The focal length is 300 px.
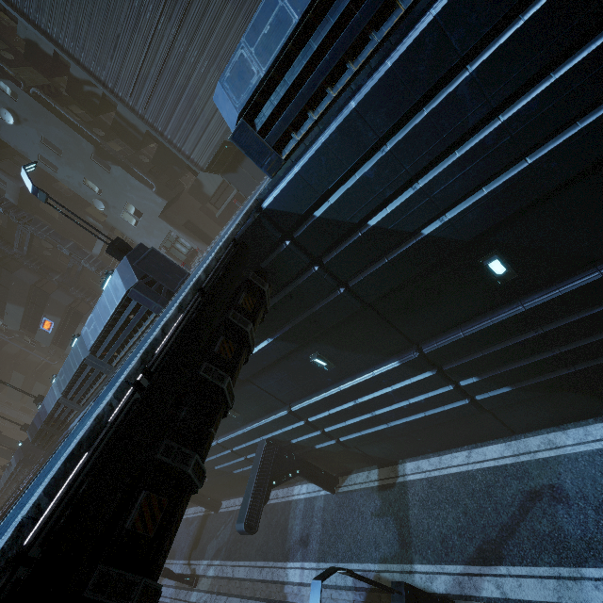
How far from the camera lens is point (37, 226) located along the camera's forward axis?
2253 cm

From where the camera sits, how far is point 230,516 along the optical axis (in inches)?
827

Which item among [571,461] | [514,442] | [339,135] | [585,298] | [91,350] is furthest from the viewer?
[91,350]

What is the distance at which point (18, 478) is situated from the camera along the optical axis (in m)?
33.1

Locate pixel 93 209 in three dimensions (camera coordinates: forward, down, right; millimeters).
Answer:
(25953, -7908, -17883)

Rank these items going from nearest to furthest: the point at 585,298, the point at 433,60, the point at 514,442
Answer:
the point at 433,60, the point at 585,298, the point at 514,442

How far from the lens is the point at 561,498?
9.08 metres

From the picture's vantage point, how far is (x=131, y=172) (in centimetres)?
2064

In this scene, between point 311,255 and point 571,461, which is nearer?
point 311,255

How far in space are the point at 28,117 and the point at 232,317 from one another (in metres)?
23.9

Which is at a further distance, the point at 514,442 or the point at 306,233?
the point at 514,442

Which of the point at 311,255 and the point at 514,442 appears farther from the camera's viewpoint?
the point at 514,442

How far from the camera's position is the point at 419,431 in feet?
39.0

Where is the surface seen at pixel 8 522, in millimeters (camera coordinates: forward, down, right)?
(3568, 2615, -3462)

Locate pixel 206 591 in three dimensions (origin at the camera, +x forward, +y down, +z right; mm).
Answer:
(18312, 17597, -5751)

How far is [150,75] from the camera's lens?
15.1m

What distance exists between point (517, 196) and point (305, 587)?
17.2 m

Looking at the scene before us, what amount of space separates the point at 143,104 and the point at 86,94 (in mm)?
6545

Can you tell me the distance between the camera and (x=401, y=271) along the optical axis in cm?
708

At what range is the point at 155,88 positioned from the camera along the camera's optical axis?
1544 cm

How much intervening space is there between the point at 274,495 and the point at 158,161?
2352 centimetres

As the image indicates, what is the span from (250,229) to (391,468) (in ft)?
42.0

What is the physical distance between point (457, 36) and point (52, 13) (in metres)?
19.6
